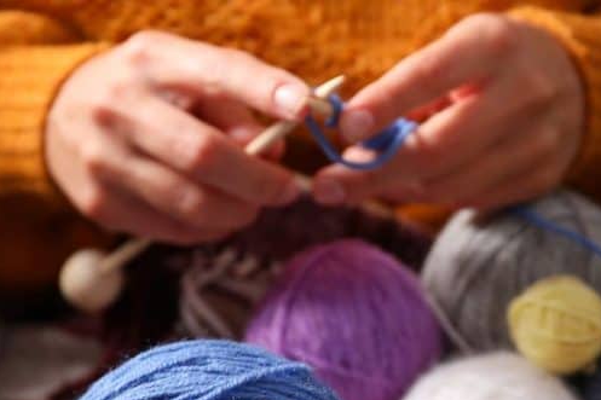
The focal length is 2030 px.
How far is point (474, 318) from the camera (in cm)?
78.7
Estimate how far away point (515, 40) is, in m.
0.720
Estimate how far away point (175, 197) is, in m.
0.733
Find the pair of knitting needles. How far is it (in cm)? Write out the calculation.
Position in the image: (107, 268)
Opposite edges: (64, 296), (344, 79)
Size in the image = √((344 - 64)² + (296 - 79)²) = 354 px
Real size ≈ 13.5 cm
Depth = focal length × real size / size in the image = 2030 × 13.5 / 354 = 77.4 cm
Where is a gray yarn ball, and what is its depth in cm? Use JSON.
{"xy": [520, 262], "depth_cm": 77.4}
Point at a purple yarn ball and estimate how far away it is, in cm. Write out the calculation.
Position in the image: (351, 325)
Opposite edges: (284, 271), (419, 375)
Size in the image = √((419 - 284)² + (375 - 271)²) = 170 px
Real size ≈ 6.4 cm
Depth = focal length × real size / size in the image = 2030 × 6.4 / 170 = 76.4 cm
